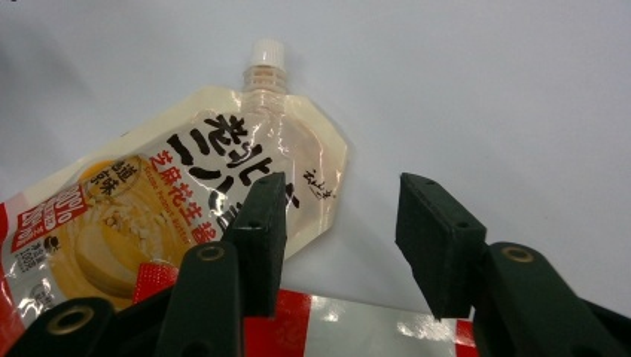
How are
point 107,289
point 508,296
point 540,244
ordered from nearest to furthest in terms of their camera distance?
point 508,296 → point 107,289 → point 540,244

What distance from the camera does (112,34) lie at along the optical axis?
185 mm

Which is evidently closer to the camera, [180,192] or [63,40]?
[180,192]

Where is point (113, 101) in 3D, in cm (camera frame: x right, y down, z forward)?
(-10.5, -4.0, 16.8)

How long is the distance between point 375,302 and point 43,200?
5.83 inches

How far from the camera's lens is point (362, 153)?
0.156m

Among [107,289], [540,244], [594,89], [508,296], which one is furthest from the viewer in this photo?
[594,89]

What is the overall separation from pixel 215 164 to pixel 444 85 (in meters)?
0.124

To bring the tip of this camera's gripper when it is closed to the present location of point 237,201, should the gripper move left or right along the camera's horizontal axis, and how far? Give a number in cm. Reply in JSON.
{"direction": "left", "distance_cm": 4.1}

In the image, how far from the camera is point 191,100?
16.4 centimetres

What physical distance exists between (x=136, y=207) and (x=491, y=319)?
0.126 m

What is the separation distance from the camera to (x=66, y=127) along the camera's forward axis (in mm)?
162

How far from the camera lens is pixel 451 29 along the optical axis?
0.186 metres

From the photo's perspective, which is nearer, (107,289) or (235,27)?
(107,289)

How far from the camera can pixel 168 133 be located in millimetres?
150

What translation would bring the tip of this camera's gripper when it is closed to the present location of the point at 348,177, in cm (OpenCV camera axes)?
(0.7, -0.7, 4.0)

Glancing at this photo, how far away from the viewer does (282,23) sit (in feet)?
0.617

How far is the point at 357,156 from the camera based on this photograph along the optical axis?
0.511 ft

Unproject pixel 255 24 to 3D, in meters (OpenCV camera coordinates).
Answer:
(-0.035, -0.089, 0.188)

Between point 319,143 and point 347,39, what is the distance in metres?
0.073

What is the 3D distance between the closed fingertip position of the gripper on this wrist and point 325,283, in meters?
0.043

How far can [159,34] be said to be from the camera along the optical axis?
0.185 metres

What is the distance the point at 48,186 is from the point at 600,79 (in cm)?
28.1

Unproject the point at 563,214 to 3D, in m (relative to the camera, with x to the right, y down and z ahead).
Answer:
(0.113, 0.017, 0.145)

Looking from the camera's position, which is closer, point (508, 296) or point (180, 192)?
point (508, 296)

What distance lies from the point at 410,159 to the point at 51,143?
0.579ft

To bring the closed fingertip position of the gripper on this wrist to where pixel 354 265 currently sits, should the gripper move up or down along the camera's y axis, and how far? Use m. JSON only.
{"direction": "down", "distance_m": 0.031}
